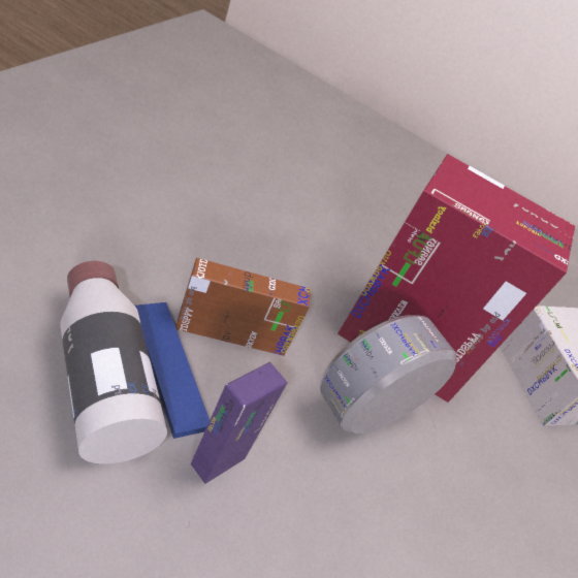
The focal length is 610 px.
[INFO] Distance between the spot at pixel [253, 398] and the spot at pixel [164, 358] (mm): 112
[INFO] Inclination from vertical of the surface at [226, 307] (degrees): 0
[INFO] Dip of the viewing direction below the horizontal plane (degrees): 42
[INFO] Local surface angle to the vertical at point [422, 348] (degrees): 85
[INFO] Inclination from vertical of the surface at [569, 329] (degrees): 90
